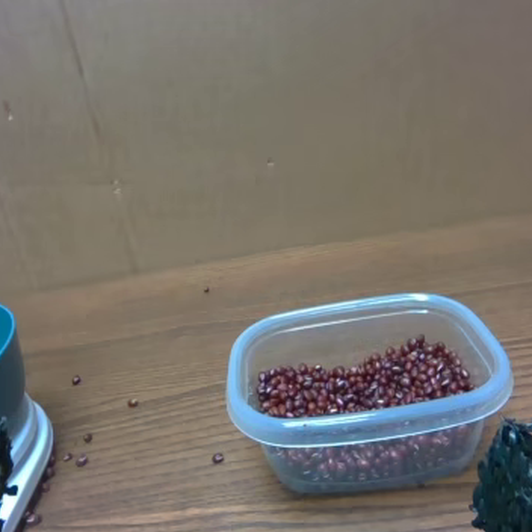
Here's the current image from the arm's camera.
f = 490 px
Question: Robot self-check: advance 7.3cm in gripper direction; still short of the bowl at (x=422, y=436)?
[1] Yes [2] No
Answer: [1]

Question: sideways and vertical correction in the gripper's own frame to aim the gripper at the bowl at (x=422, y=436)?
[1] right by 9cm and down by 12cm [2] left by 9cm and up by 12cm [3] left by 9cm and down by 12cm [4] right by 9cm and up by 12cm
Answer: [1]

